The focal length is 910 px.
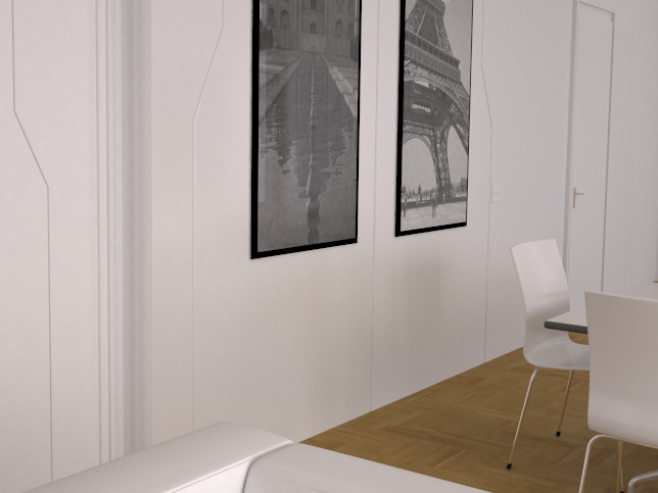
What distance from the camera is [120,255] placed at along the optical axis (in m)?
3.40

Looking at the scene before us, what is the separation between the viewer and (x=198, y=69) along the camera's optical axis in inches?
135

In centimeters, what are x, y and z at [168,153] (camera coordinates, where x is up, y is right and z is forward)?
(34, -60, 333)

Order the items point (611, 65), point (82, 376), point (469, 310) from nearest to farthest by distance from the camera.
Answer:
point (82, 376), point (469, 310), point (611, 65)

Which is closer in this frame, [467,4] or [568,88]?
[467,4]

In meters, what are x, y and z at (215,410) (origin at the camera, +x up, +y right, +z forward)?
(-0.66, -0.46, 3.66)

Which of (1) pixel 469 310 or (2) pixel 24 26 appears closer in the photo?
(2) pixel 24 26

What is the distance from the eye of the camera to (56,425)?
322 cm

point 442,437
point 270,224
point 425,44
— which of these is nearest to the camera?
point 270,224

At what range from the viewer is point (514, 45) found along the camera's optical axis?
566cm

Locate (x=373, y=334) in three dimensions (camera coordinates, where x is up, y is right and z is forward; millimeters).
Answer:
(-442, 223, 4594)

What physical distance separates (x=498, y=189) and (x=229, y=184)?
2.47 meters

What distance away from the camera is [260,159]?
3.73 meters

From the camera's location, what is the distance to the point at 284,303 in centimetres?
398

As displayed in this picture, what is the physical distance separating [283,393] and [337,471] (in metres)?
2.57

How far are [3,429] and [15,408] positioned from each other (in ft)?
0.25

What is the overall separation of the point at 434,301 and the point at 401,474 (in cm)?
365

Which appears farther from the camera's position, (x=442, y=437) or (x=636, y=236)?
(x=636, y=236)

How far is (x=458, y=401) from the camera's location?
4.84 metres

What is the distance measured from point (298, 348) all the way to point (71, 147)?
1453 mm

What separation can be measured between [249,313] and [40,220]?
1.03m

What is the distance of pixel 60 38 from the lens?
309cm

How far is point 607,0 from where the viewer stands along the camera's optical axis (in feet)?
24.3
